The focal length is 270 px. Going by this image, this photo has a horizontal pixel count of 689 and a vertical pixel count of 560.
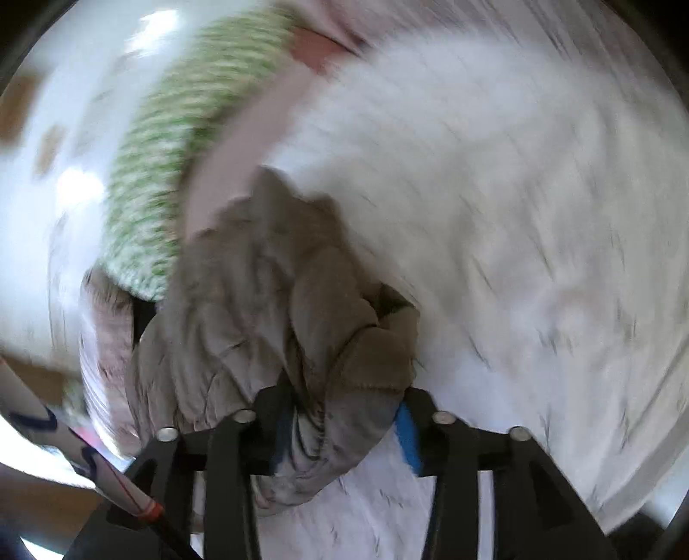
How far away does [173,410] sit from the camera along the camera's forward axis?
0.700 ft

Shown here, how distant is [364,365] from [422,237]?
13.2cm

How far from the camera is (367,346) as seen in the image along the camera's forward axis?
0.340ft

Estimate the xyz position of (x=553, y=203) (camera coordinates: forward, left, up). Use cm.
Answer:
(12.3, -13.9, 6.2)

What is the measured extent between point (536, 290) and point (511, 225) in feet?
0.156

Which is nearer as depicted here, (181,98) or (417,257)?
(417,257)

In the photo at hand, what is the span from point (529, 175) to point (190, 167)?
0.592 m

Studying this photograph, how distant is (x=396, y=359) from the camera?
3.99 inches

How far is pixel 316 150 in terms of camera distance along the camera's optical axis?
0.340m

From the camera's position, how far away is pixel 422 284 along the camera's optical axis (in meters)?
0.184

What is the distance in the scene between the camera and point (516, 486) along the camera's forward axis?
0.143ft

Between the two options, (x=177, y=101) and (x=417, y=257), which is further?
(x=177, y=101)

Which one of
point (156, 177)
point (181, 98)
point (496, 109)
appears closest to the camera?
point (496, 109)

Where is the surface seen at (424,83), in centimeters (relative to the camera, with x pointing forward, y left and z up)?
(23.4, -10.3, 26.2)

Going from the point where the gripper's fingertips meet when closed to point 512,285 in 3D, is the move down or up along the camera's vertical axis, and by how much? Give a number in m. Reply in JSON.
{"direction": "up", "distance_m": 0.043}

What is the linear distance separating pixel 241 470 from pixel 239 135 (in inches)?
22.83

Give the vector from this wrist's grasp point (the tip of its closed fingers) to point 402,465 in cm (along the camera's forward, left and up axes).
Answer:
(2.4, -4.2, -8.0)

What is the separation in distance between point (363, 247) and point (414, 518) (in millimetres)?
226

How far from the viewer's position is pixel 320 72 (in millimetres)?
405

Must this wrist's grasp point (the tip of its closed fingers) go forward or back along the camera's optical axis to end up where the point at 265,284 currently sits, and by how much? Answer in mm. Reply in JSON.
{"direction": "forward", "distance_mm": 37}

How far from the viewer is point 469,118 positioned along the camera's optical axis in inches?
7.32

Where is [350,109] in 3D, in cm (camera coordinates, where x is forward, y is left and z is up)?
(32.0, -1.5, 27.6)

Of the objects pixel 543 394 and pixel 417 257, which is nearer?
pixel 543 394

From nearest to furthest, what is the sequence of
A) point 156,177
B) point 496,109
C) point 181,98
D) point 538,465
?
point 538,465, point 496,109, point 181,98, point 156,177

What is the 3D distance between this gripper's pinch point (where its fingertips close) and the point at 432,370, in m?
0.066

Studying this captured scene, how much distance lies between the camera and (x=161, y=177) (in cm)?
38.6

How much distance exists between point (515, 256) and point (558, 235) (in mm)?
34
